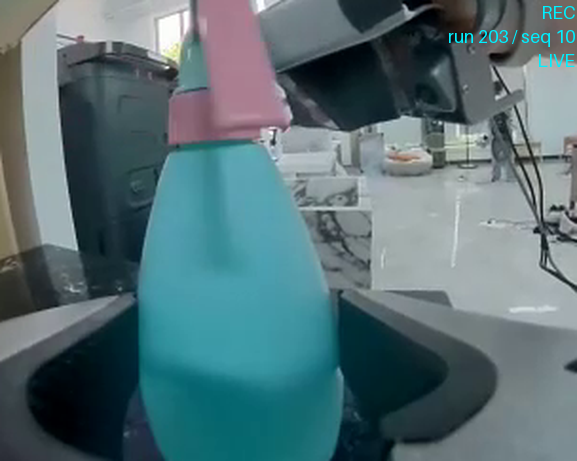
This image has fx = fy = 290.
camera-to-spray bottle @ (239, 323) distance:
7.4cm
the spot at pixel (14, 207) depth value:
47.6cm
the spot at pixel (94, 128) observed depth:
68.5cm
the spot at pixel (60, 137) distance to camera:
50.3cm
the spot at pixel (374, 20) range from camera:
9.4cm
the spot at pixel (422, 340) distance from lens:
6.3cm
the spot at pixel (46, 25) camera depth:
39.2cm
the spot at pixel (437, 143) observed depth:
459.4cm
